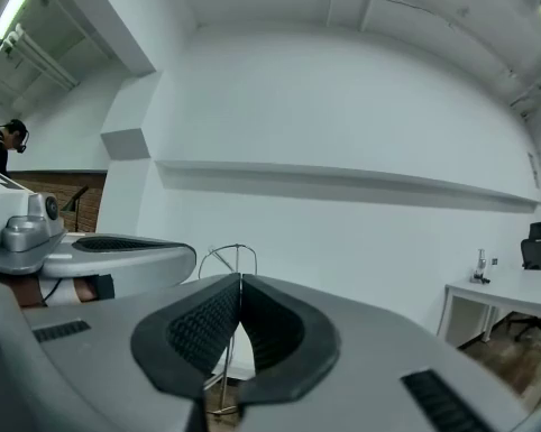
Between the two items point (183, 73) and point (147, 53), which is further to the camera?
point (183, 73)

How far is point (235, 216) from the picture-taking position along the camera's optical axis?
102.5cm

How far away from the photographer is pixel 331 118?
3.042ft

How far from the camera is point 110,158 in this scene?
33.63 inches

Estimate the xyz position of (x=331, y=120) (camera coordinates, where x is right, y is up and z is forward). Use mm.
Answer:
(390, 571, 925)

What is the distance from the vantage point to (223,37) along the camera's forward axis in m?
1.01

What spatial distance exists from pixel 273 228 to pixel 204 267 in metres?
0.49

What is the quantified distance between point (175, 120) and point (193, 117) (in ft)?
0.44

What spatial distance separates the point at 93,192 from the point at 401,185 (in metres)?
2.48

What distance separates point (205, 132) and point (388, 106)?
1282 millimetres

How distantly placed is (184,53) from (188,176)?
1.22 meters

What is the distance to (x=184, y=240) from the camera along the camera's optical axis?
100.4 cm

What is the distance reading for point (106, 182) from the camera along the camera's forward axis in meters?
0.84

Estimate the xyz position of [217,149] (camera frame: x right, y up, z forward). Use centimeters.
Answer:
(-30.4, 38.1, 89.4)

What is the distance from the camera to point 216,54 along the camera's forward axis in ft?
3.23

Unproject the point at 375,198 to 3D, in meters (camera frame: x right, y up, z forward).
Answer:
(0.695, 0.103, 1.048)

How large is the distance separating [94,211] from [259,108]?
1.58 meters

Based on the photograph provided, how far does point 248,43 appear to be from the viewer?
99.9 centimetres

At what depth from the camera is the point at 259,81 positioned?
0.95 metres
